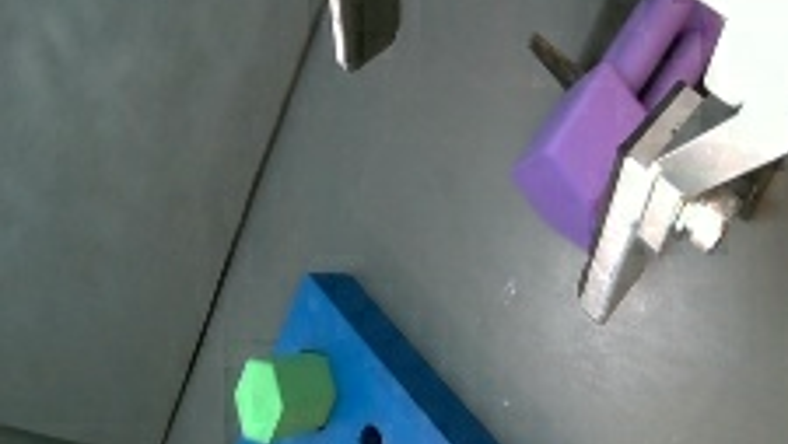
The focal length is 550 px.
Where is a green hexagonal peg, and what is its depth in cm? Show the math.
Pixel: (285, 396)
Endpoints: (236, 405), (333, 391)
Span in the image = sqrt((333 - 236)^2 + (405 - 391)^2) = 98 px
Actual span ≈ 6.1 cm
Distance = focal length * actual span / span in the image = 550 * 6.1 / 98 = 34.2 cm
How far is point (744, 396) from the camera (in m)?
0.298
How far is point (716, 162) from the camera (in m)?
0.097
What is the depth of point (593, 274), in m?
0.127
